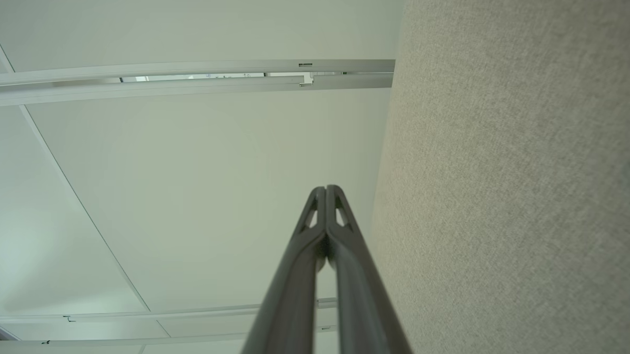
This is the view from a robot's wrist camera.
Am I right that the spot at 187,9 is closer to the camera than the spot at 249,302, or not? (Y/N)
Answer:
Y
Am I right that the spot at 216,259 is closer to the camera than the spot at 75,72, or not? (Y/N)
Answer:
N
Am I right that the spot at 540,194 is closer to the camera than the spot at 187,132, or not? (Y/N)
Answer:
Y
distance the spot at 187,132 and the spot at 216,259
Answer:
About 40.3 centimeters, straight-line.
Checking: how far is the spot at 122,165 from my camera right now?
Answer:
About 62.8 centimeters from the camera.
